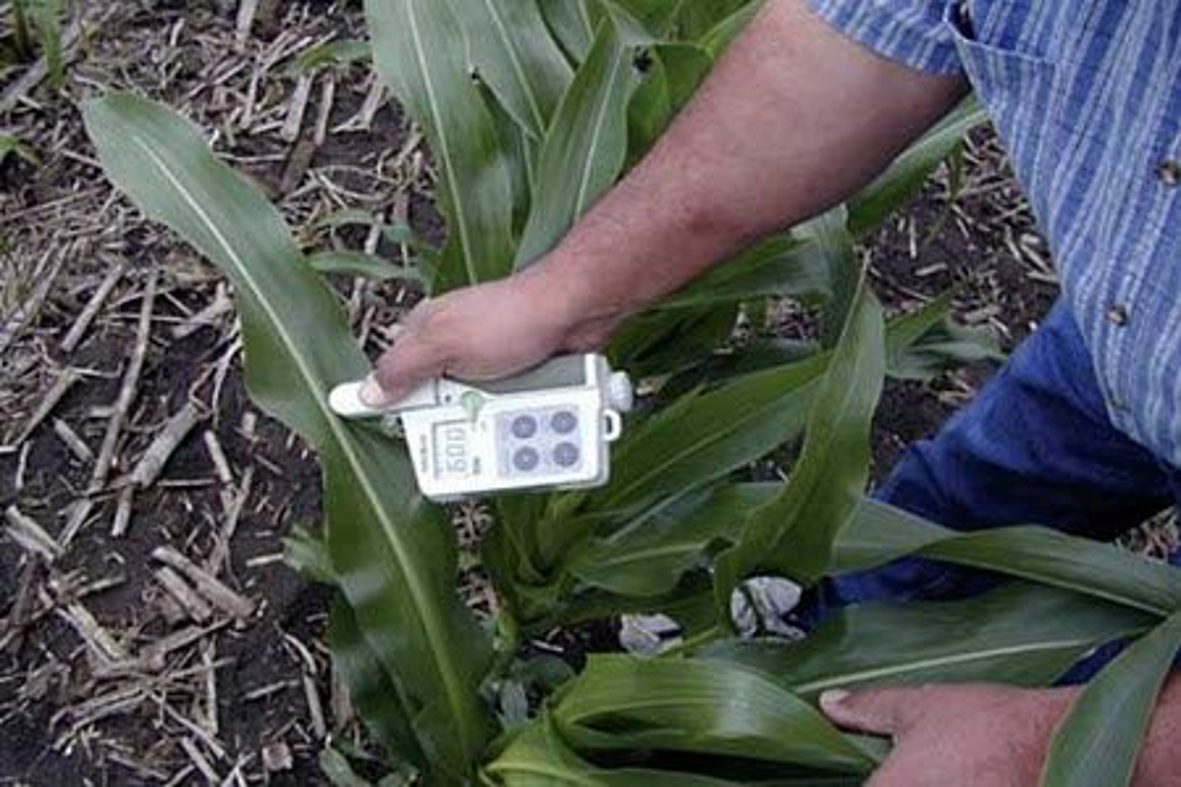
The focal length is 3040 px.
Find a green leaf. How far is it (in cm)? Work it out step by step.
Location: (943, 641)
Endpoints: (707, 657), (1153, 620)
Apparent size = sqrt((1153 - 707)^2 + (657 - 620)^2) = 448 px
Real size ≈ 25.3 cm
Distance from the camera = focal length * real size / apparent size = 3040 * 25.3 / 448 = 171.7 cm
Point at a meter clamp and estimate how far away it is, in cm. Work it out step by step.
Location: (507, 428)
Endpoints: (337, 413), (631, 407)
Apparent size = sqrt((631 - 337)^2 + (413 - 407)^2) = 294 px
Real size ≈ 16.1 cm
Distance from the camera = focal length * real size / apparent size = 3040 * 16.1 / 294 = 166.5 cm
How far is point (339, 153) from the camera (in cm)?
231.5
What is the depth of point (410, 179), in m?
2.289
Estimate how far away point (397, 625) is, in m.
1.734
